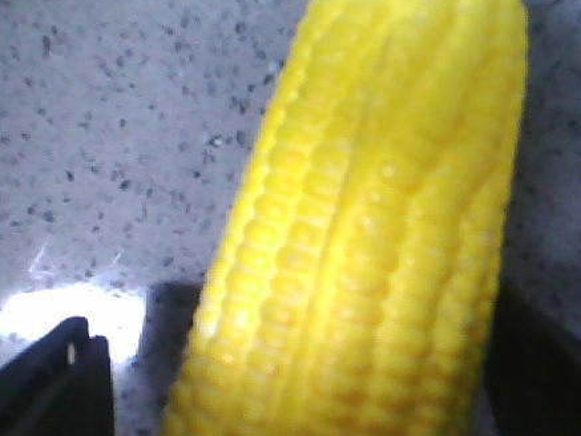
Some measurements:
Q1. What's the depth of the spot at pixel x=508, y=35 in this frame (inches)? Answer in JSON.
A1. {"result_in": 4.1}

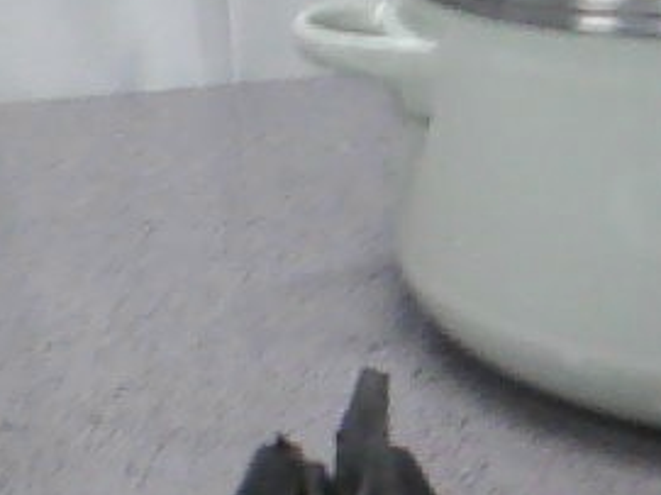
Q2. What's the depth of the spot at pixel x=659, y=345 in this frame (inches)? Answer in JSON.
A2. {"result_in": 13.0}

